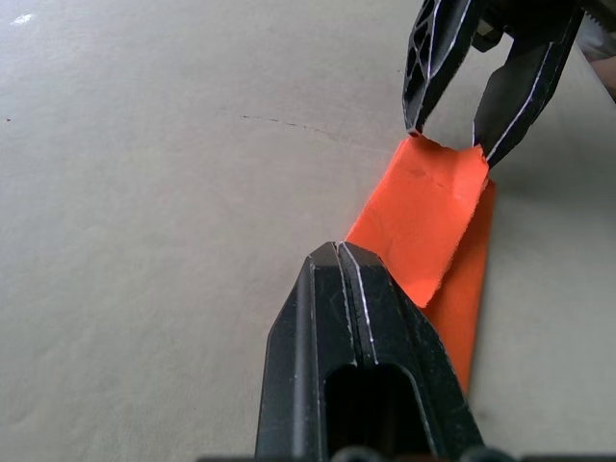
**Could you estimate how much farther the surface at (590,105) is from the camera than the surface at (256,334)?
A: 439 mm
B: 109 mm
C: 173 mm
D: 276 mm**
B

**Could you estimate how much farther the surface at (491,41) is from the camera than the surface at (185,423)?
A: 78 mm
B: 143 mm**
A

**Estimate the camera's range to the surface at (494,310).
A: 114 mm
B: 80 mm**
A

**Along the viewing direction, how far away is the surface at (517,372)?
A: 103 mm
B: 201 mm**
A

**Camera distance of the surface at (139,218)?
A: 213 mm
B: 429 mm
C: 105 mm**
C

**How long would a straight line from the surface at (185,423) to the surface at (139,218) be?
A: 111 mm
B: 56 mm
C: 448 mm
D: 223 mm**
B

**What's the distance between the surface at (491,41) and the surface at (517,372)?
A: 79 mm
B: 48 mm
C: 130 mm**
C

